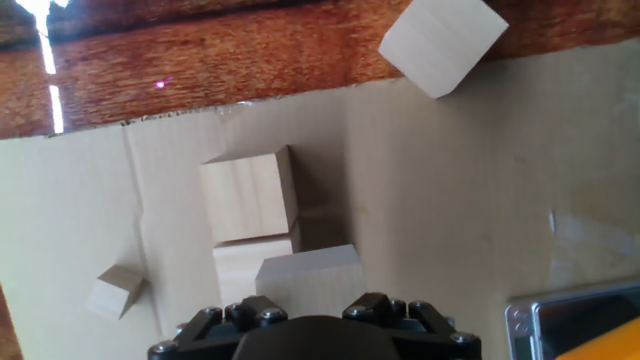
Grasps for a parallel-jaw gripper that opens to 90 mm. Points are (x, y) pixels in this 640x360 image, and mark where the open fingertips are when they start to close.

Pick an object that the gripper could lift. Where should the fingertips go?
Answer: [[93, 277], [149, 300]]

